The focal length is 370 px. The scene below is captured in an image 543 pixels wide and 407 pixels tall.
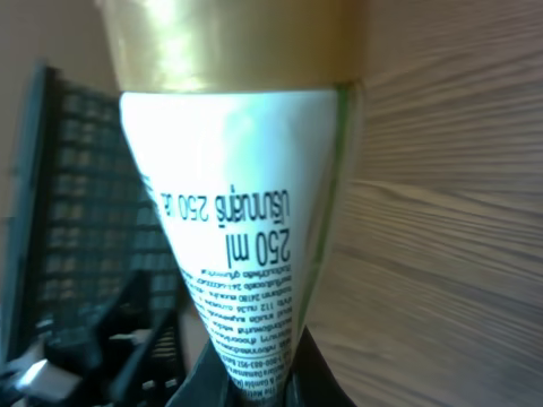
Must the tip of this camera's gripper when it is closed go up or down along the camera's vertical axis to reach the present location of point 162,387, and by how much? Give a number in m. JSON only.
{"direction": "down", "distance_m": 0.125}

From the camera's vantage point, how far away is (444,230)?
1.042ft

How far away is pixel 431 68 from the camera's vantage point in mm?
342

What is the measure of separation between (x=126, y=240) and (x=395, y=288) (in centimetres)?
38.7

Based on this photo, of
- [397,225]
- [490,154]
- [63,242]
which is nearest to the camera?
[490,154]

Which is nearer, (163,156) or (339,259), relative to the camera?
(163,156)

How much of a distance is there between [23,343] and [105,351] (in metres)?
0.194

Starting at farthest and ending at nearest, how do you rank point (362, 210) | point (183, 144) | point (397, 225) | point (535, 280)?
point (362, 210)
point (397, 225)
point (535, 280)
point (183, 144)

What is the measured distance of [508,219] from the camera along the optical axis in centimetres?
28.1

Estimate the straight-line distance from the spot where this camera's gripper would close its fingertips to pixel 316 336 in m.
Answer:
0.345

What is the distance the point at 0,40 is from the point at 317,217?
32.25 inches

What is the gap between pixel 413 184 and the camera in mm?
344

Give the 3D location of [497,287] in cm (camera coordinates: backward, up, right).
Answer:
(-28.2, -6.4, 17.1)

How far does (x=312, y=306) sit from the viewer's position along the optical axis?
1.386 ft

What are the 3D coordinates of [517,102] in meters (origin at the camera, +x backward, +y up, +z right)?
(-0.285, 0.078, 0.188)

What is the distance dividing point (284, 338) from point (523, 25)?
337 mm

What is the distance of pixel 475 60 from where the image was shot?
0.312 metres

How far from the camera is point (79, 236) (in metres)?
0.497

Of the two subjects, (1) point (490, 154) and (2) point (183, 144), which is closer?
(2) point (183, 144)

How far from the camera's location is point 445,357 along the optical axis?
1.003 ft

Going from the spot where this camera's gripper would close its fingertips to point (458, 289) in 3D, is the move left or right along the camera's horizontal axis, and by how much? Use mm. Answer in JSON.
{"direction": "right", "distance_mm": 155}

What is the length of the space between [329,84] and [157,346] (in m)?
0.314

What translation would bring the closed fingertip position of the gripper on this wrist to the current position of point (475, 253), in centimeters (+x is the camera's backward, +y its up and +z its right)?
(-20.1, -0.6, 16.5)

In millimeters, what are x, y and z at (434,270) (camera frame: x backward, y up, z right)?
(-320, -58, 141)

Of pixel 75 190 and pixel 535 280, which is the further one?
pixel 75 190

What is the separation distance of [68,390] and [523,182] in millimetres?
402

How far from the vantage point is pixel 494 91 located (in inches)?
11.71
